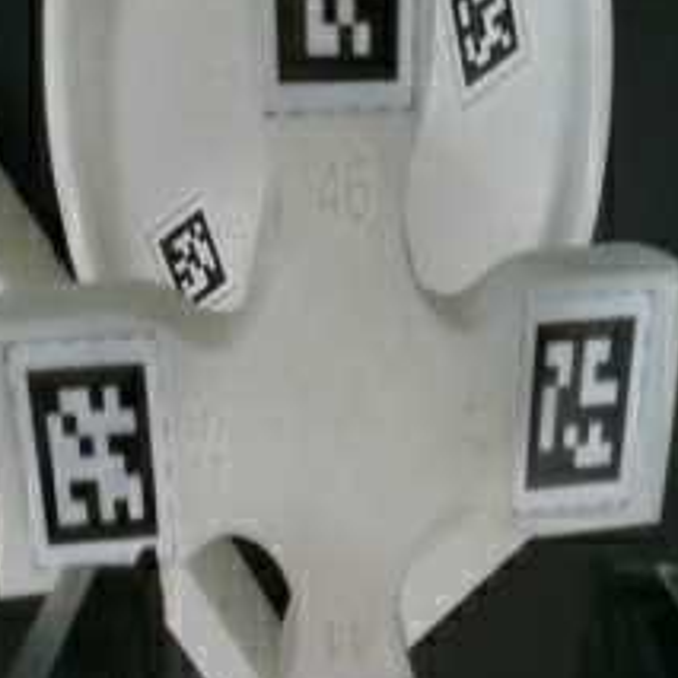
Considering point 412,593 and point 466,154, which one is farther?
point 412,593

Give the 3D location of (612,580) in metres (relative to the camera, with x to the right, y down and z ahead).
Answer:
(0.041, 0.020, 0.076)

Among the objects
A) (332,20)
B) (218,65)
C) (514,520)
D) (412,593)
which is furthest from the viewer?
(412,593)

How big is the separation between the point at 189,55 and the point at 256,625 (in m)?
0.160

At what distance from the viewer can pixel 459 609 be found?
0.267 m

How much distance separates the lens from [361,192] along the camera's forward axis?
85mm

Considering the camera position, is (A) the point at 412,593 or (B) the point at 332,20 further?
(A) the point at 412,593

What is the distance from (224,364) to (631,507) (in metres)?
0.083

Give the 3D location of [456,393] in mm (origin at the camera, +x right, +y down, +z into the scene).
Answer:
(22, 6, 96)

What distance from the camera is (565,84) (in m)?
0.191

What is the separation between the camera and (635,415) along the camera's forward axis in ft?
0.328

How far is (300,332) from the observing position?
89mm

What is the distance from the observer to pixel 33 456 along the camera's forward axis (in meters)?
0.089

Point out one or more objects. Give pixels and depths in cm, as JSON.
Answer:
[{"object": "disc", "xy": [170, 144], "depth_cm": 19.6}]

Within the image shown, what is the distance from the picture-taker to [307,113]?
8.1 centimetres

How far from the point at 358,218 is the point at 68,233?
15.5 cm

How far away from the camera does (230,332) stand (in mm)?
90

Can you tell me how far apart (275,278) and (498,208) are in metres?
0.145
